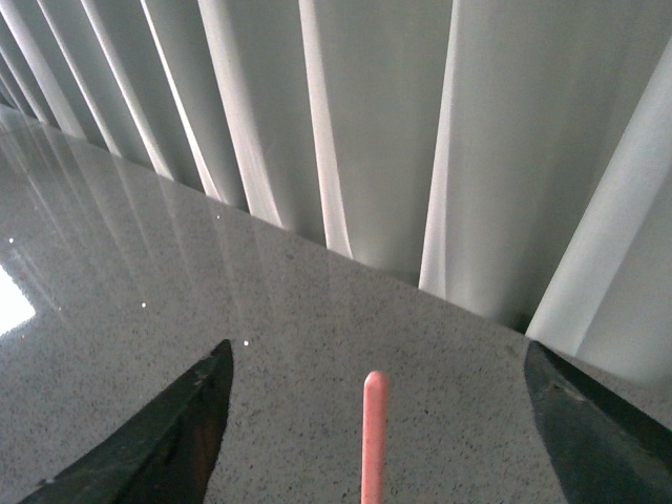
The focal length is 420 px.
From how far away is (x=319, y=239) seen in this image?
22.75 inches

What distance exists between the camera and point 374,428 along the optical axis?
140 millimetres

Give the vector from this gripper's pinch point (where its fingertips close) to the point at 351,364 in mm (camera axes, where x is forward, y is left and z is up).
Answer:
(301, -6, -81)

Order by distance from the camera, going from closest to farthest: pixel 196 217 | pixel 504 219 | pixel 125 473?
1. pixel 125 473
2. pixel 504 219
3. pixel 196 217

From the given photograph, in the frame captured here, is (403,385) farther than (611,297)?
Yes

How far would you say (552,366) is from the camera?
8.7 centimetres

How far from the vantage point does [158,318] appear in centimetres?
47.4

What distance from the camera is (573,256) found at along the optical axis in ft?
1.07

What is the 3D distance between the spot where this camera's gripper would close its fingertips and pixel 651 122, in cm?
23.9

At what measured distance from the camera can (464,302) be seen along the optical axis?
443mm

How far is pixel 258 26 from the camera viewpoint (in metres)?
0.41

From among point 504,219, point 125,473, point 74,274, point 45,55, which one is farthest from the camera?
point 45,55

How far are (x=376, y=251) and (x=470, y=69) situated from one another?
257 millimetres

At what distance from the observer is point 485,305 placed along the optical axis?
1.418 feet

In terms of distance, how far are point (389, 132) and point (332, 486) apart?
0.31m

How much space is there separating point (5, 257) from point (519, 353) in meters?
0.70

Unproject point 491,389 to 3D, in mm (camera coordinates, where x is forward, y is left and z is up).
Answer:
(366, -136, -116)

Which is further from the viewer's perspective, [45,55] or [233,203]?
[45,55]

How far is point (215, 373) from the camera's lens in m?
0.09

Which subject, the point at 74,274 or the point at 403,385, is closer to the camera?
the point at 403,385

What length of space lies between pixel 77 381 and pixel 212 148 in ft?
1.15

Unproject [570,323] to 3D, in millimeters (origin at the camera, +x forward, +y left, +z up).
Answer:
(367, -207, -59)

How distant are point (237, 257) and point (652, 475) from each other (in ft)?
1.71

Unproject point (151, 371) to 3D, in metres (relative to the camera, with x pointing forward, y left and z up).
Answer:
(0.414, 0.184, -0.113)

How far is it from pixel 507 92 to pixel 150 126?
0.58 m

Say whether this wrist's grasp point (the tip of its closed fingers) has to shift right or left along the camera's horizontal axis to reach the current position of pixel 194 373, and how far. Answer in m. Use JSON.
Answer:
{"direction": "left", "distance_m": 0.037}

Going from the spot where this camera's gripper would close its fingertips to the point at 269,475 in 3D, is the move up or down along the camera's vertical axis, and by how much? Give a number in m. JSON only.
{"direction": "down", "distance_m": 0.148}
